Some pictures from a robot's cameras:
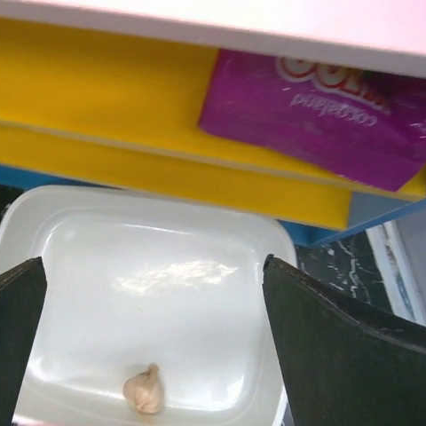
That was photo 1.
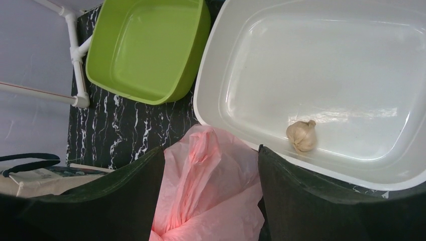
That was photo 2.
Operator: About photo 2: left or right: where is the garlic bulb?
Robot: right
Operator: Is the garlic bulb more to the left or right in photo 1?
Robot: left
